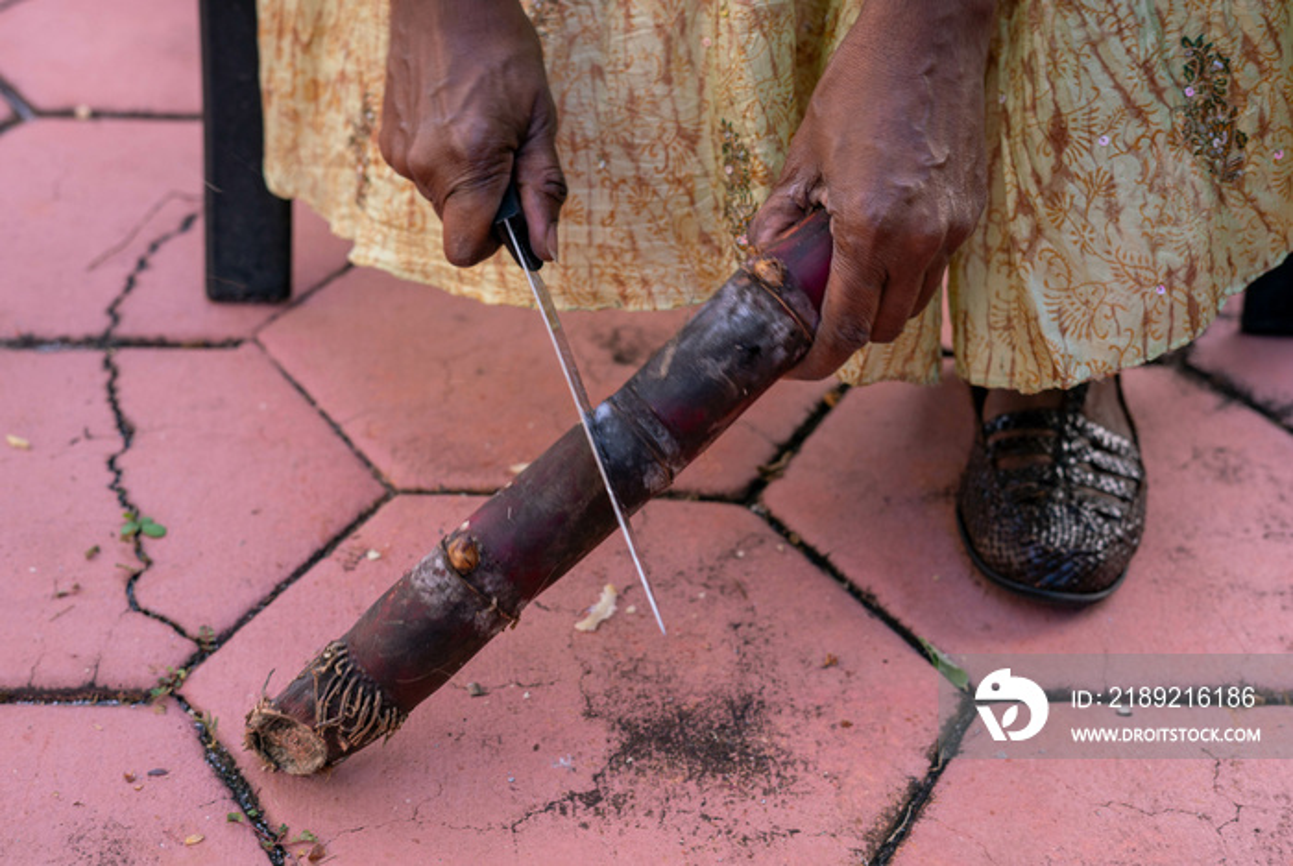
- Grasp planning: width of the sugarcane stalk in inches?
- 1.6 inches
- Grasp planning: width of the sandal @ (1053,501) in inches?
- 3.8 inches
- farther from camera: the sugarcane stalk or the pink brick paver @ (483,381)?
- The pink brick paver
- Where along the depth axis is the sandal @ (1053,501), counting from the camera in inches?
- 34.7 inches
